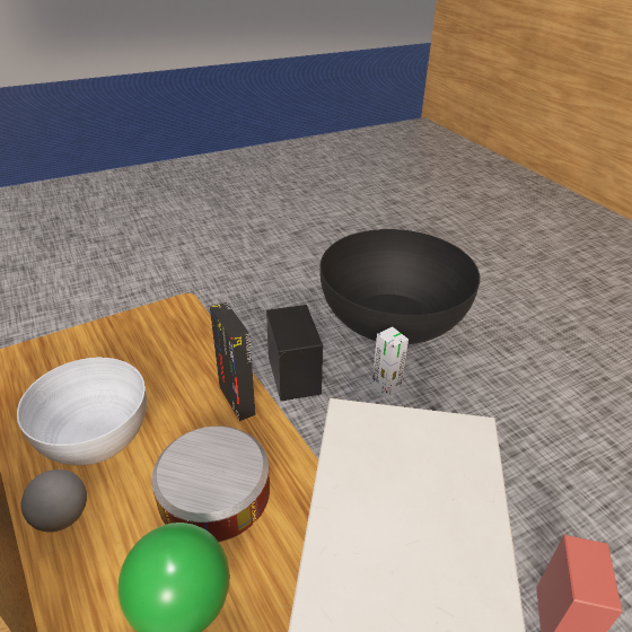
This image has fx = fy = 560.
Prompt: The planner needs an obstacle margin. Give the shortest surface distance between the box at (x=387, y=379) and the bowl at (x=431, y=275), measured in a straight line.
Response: around 13mm

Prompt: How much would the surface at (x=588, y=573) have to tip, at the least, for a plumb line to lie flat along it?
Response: around 90 deg

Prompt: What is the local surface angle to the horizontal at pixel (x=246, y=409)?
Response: around 90 deg

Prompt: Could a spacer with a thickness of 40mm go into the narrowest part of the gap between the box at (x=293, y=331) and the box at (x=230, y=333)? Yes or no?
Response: no

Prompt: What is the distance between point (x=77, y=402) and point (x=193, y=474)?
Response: around 154mm

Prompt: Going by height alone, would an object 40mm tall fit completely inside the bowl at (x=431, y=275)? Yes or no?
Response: yes

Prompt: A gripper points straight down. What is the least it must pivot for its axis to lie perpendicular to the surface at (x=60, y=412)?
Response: around 54 deg

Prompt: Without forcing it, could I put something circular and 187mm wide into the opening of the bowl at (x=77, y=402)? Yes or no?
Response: no

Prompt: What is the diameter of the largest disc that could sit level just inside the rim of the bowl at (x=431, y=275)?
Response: around 159mm

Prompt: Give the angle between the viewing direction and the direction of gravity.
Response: around 52 deg

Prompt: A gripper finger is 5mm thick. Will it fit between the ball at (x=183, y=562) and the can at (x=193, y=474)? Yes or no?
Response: yes

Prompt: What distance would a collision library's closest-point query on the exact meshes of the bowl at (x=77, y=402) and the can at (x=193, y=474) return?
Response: around 33mm

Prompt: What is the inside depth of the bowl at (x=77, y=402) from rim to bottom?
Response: around 44mm

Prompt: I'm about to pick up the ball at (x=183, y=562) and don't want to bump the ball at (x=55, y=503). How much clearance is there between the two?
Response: around 65mm

